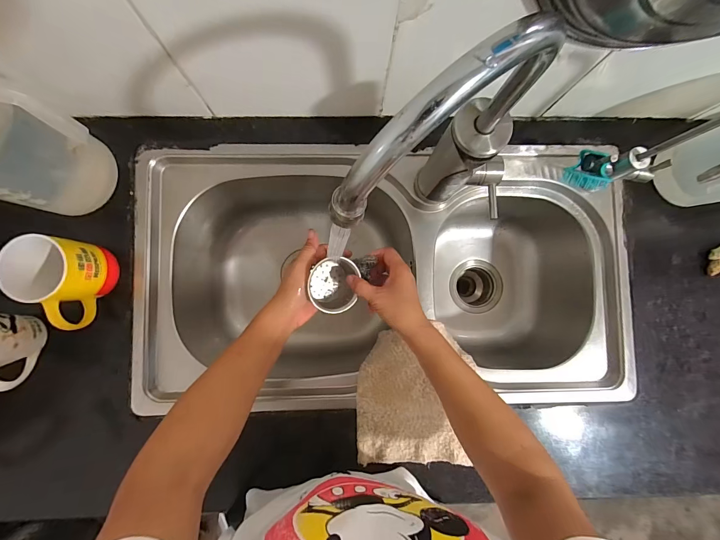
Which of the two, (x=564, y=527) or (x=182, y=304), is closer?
(x=564, y=527)

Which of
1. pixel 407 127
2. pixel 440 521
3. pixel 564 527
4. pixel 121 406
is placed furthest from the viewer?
pixel 121 406

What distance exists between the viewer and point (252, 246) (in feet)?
2.196

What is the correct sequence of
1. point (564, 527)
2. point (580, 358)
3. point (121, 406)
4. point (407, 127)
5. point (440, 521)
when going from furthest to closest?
point (580, 358) > point (121, 406) > point (564, 527) > point (440, 521) > point (407, 127)

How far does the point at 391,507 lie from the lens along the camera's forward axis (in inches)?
10.41

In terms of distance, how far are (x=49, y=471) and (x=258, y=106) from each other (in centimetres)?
78.4

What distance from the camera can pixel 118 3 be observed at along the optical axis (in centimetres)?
31.0

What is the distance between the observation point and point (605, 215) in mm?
512

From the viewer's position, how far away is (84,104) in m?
0.476

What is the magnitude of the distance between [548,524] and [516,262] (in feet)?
1.469

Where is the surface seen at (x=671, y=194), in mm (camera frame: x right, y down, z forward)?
(475, -115, 506)

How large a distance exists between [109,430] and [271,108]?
0.511 meters

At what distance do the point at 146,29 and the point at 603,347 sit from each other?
0.728 m

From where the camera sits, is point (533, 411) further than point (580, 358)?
No

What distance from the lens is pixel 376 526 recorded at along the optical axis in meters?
0.244

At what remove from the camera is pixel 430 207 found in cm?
51.2

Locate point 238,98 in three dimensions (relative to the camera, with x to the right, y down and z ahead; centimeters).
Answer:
(-16.7, -23.7, 45.8)

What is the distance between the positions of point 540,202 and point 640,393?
34.0 centimetres

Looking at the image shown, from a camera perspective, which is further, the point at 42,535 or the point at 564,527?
the point at 42,535

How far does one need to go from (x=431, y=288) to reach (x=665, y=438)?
42.4 centimetres

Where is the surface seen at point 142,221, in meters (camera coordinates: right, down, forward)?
(-0.317, -0.071, 0.484)

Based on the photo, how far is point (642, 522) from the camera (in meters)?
1.326

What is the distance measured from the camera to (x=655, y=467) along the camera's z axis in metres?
0.507
